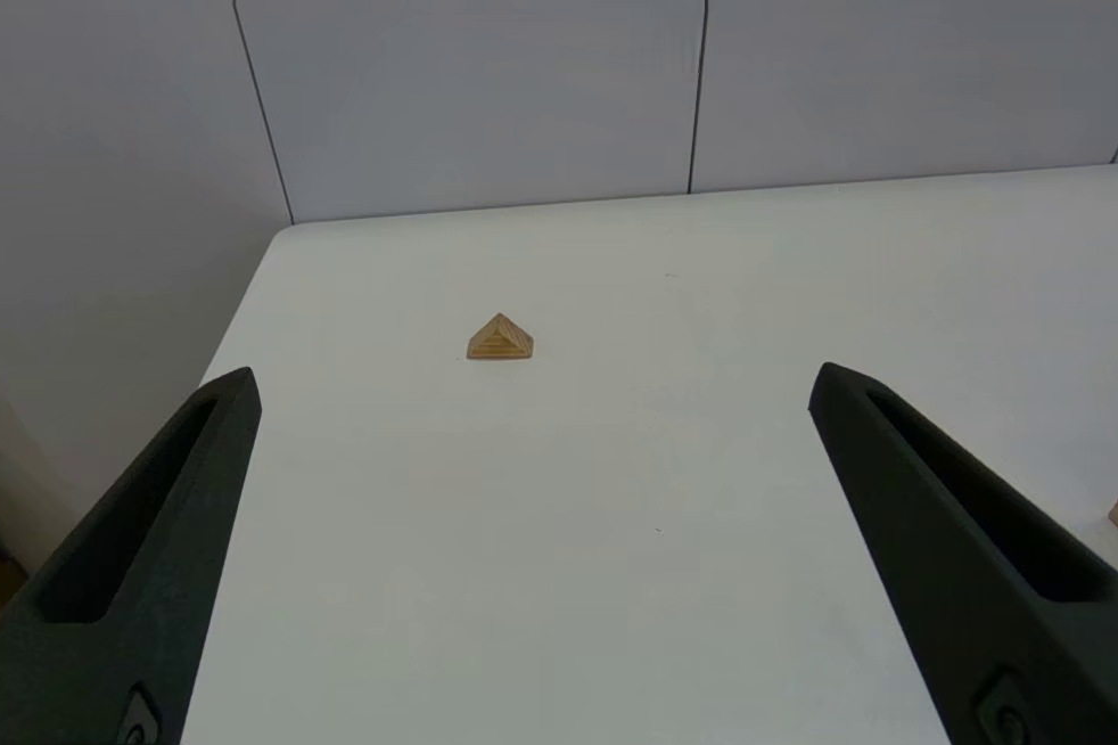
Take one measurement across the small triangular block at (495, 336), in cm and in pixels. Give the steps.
True size ≈ 4.4 cm
Edges: (471, 337), (530, 336)
Size in pixels = √((530 − 471)² + (337 − 336)²) = 59 px
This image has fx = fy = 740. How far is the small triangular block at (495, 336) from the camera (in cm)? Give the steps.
Distance = focal length × true size ÷ size in pixels = 740 × 4.4 ÷ 59 = 55.2 cm
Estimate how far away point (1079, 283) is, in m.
0.564
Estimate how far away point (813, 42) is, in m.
0.632
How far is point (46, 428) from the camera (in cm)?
96.1
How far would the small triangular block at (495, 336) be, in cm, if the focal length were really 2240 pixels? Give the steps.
Distance = focal length × true size ÷ size in pixels = 2240 × 4.4 ÷ 59 = 167.1 cm
